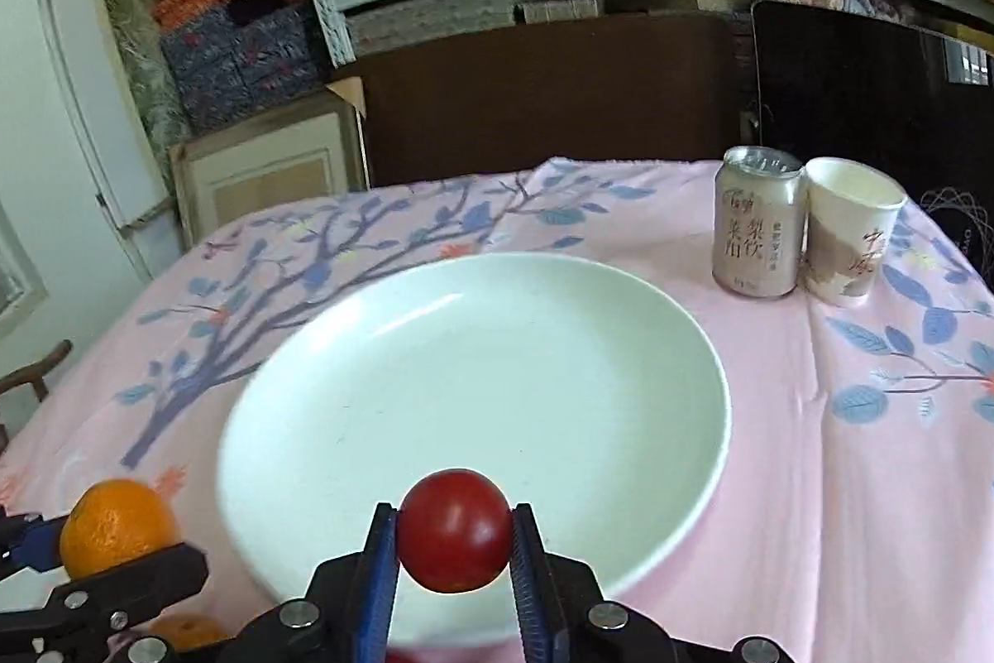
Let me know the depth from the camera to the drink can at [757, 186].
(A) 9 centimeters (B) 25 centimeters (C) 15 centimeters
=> (B) 25 centimeters
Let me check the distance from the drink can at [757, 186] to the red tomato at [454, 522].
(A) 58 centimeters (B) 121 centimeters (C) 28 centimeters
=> (C) 28 centimeters
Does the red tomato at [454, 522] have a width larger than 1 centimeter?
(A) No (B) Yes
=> (B) Yes
